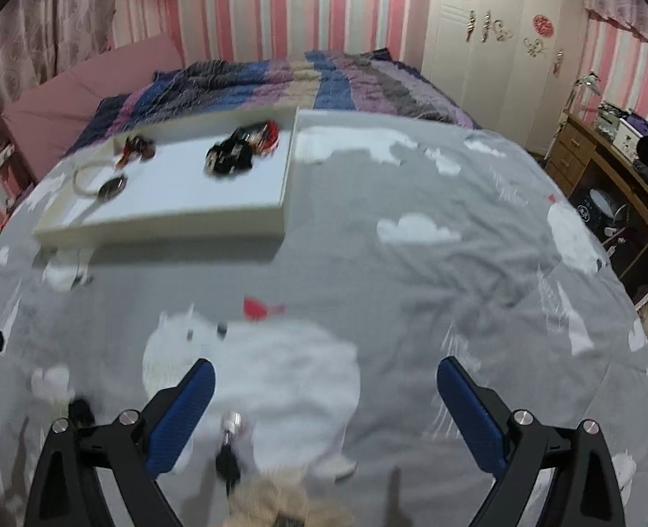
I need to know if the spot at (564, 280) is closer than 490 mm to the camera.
Yes.
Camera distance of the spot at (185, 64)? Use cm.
208.0 cm.
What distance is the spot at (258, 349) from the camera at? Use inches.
6.7 in.
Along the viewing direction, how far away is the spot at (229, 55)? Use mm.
2082 mm.
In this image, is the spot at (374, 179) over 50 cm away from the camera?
No.
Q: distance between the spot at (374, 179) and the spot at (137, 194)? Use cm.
28.1 cm.
